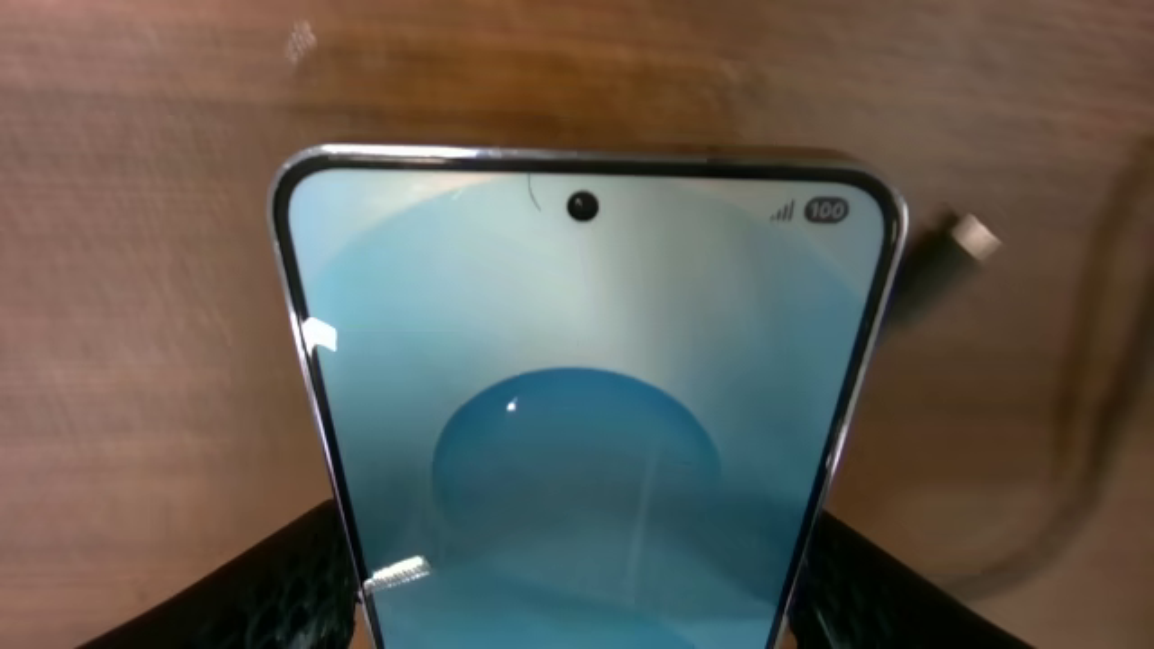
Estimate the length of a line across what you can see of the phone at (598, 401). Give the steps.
True size ≈ 7.0 cm
Edges: (311, 395), (850, 408)
Size in the image = √((850 - 311)² + (408 - 395)²) = 539 px
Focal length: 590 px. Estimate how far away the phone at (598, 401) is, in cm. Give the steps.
Depth = focal length × true size / size in the image = 590 × 7.0 / 539 = 7.7 cm
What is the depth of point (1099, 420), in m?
0.195
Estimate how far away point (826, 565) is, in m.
0.083
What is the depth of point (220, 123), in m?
0.105
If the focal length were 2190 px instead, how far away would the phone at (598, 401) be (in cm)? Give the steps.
Depth = focal length × true size / size in the image = 2190 × 7.0 / 539 = 28.4 cm
